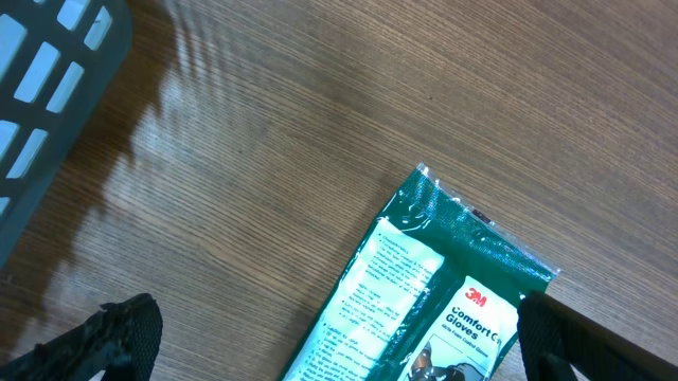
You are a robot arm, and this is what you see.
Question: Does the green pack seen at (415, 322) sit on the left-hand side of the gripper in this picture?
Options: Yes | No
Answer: No

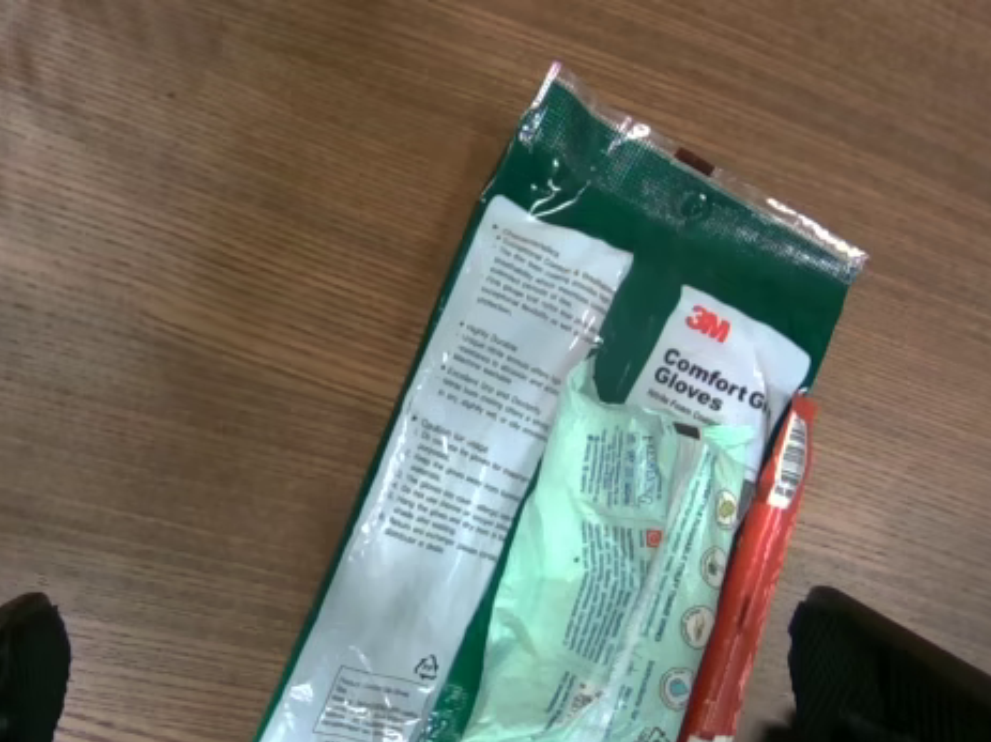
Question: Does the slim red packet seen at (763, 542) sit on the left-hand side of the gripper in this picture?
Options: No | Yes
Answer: No

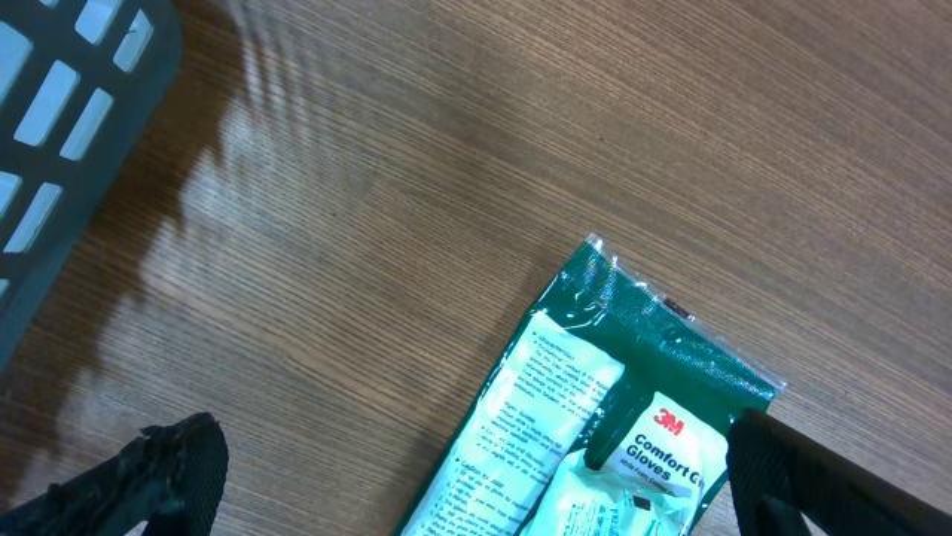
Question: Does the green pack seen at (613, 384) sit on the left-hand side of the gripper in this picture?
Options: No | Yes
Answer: No

